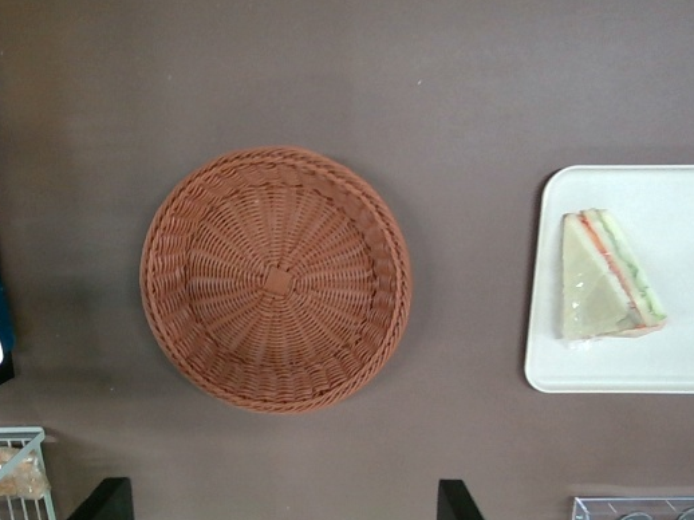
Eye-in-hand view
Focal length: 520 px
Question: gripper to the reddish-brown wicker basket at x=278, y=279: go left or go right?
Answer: Left.

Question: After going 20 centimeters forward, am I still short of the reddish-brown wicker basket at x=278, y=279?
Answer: Yep.

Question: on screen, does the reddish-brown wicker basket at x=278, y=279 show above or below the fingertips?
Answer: Above.

